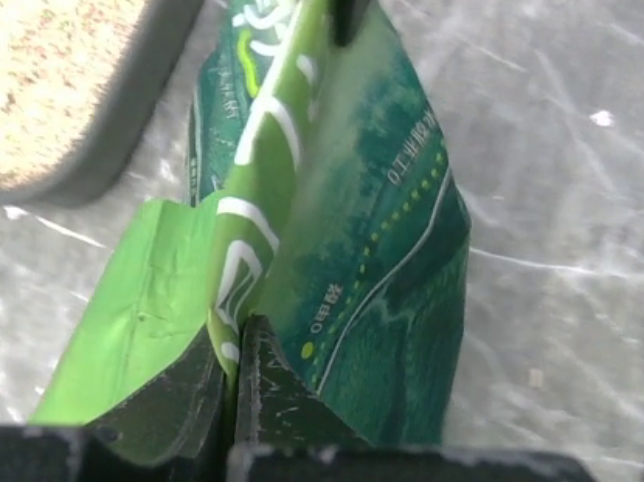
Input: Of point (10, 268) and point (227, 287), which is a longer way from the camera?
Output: Point (10, 268)
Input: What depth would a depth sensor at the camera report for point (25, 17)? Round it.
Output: 18 in
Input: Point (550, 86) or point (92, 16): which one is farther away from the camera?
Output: Point (92, 16)
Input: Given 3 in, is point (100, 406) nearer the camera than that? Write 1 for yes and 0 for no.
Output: 0
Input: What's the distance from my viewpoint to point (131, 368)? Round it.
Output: 6 in
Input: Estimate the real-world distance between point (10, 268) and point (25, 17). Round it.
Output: 8 in
